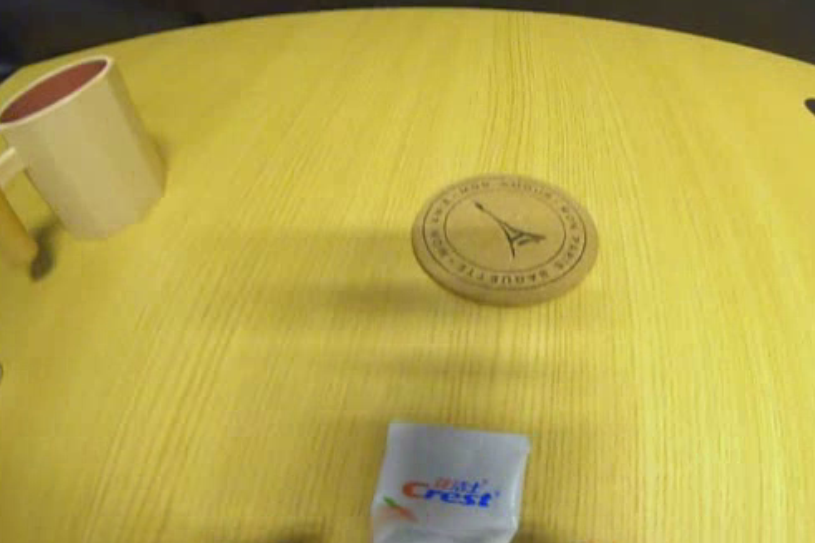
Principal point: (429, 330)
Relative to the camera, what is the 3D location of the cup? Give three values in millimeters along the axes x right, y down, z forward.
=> [-178, -108, 220]
